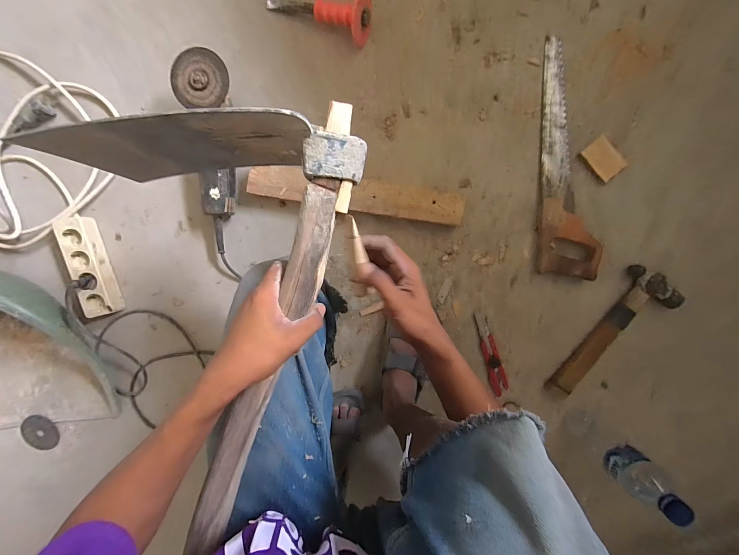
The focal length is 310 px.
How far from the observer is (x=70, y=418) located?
72.1 centimetres

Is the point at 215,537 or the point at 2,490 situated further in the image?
the point at 2,490

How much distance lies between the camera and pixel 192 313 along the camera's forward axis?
0.667 m

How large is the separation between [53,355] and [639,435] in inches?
49.95

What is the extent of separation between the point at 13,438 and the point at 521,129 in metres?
1.304

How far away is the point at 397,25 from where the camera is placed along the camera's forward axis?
577 millimetres

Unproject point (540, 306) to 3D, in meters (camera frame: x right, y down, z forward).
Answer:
(0.348, 0.059, 0.634)

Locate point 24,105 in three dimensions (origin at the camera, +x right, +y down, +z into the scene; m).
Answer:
(-0.668, -0.332, 0.601)

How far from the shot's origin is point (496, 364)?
2.111 ft

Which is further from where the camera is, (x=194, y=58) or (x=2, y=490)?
(x=2, y=490)

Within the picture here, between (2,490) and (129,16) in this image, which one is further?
(2,490)

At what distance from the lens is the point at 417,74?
1.929ft

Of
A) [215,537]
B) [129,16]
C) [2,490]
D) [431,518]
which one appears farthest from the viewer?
[2,490]

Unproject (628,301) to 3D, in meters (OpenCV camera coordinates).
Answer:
(0.501, 0.046, 0.603)

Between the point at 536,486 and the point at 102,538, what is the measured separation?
1.027 ft

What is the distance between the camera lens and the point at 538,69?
579mm

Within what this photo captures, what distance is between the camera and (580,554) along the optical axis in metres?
0.164

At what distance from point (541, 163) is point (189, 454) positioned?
2.280 ft

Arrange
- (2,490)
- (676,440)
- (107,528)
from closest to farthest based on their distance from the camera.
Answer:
(107,528)
(676,440)
(2,490)

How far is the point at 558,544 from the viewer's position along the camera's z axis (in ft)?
0.534

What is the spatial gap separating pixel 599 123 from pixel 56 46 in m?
1.049

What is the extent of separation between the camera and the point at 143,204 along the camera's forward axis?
25.35 inches

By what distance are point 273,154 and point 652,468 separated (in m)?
0.725
